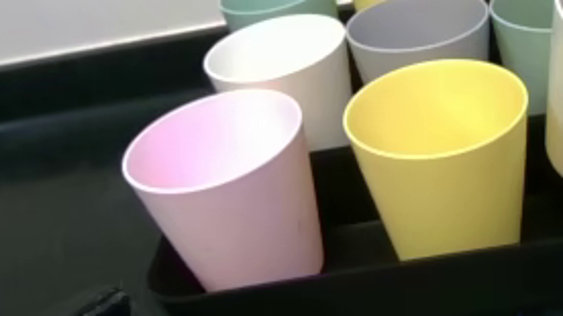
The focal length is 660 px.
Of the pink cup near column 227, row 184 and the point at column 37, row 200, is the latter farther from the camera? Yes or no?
yes
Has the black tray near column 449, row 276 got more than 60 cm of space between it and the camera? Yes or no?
no
